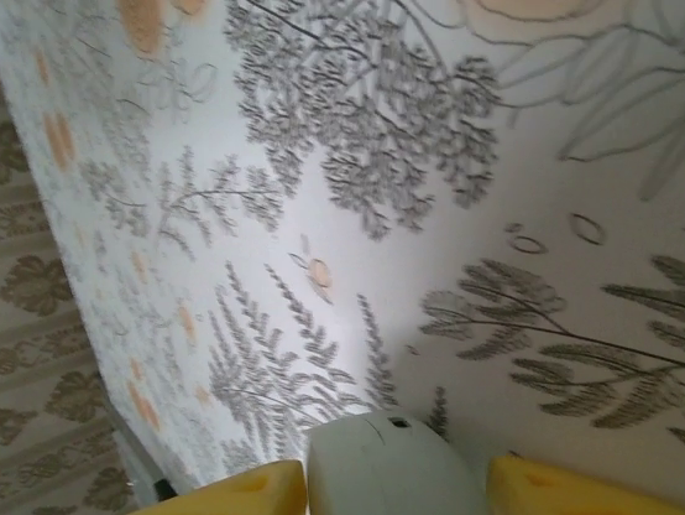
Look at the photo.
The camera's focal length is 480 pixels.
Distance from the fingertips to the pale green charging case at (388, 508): 0.6 inches.
